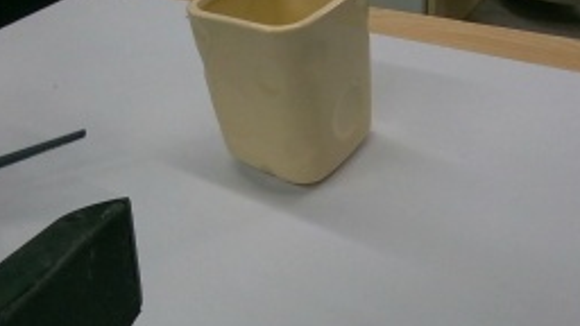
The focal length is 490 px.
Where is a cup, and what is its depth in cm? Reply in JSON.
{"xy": [288, 66], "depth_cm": 24.7}
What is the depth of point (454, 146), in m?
0.327
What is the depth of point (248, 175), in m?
0.326
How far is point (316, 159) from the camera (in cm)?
29.1
